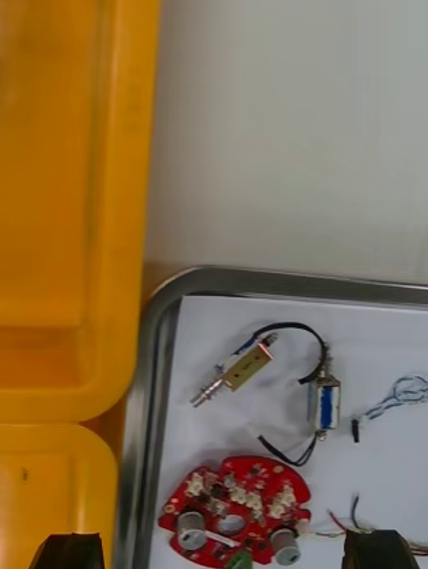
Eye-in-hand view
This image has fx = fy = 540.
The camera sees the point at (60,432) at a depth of 22.6 cm.
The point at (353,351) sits 32.2 cm from the camera.
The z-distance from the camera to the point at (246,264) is 29.6 cm.
